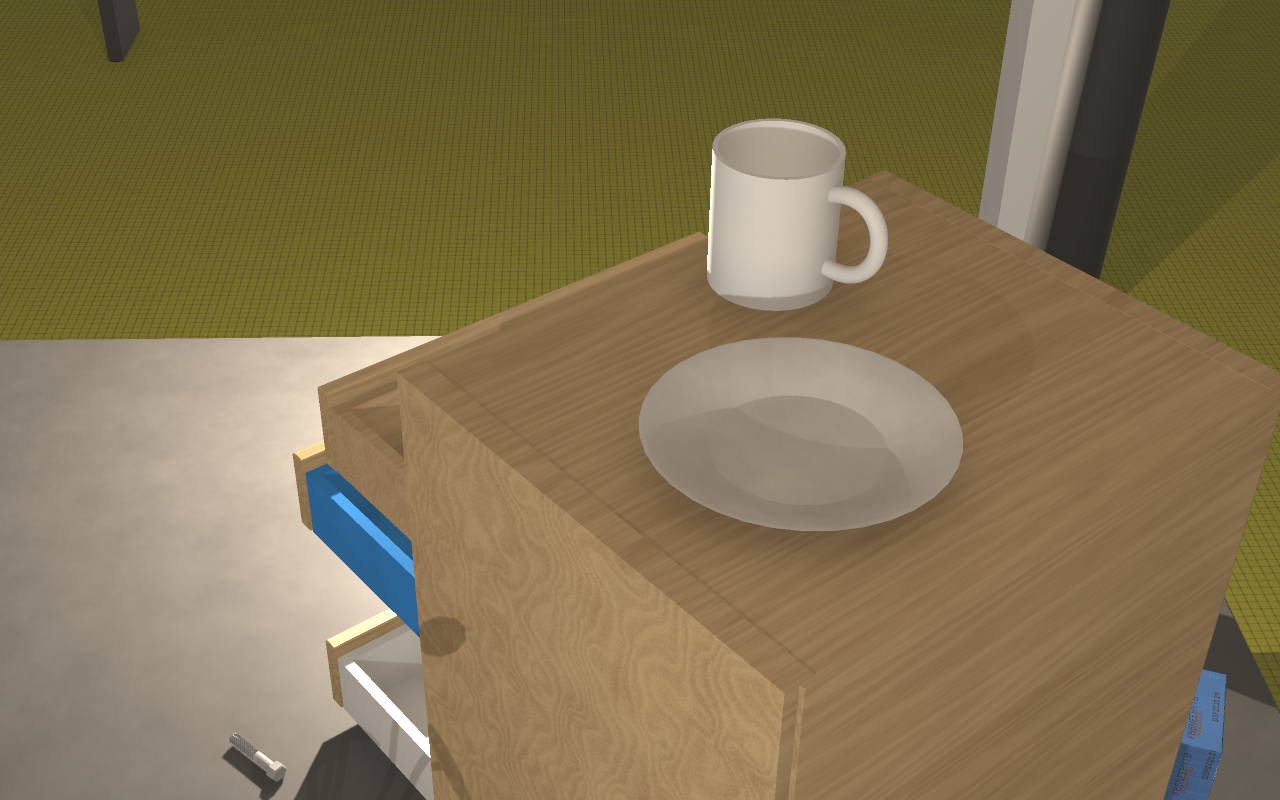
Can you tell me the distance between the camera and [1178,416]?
2.841 feet

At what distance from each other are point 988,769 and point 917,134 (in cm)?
291.7

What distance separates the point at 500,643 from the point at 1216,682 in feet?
1.77

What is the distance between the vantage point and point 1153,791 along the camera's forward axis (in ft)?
3.49

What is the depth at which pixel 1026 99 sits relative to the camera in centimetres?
264.8

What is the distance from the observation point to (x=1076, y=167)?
116.1cm

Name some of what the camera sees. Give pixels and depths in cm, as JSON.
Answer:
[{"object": "mug", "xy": [783, 216], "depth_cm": 90.8}, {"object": "plate", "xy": [800, 434], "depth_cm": 84.2}]

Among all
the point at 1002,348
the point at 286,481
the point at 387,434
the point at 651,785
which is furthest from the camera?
the point at 286,481

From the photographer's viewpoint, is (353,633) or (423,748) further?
(353,633)

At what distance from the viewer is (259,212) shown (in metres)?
3.32

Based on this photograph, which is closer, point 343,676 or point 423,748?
point 423,748

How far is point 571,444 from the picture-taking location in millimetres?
839

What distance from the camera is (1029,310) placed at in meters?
0.95

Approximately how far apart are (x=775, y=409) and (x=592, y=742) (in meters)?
0.20

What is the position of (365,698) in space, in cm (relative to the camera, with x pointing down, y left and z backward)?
(22.0, 20.2, -121.2)

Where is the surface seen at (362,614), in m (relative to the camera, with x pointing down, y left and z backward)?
(0.179, 0.231, -1.370)

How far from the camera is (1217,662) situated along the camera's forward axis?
1.34 meters

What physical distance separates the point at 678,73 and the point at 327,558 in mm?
2651
